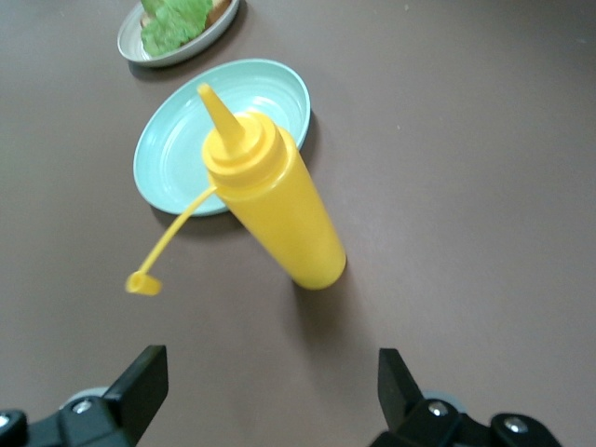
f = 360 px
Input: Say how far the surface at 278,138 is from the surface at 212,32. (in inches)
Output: My estimate is 15.0 inches.
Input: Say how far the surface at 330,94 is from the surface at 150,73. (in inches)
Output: My estimate is 11.3 inches.
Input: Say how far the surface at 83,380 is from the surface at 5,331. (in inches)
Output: My estimate is 5.1 inches.
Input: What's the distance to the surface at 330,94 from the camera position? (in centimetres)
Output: Maybe 37.4 centimetres.
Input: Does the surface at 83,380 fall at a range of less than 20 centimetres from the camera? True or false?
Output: false
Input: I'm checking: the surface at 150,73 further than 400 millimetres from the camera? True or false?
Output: true
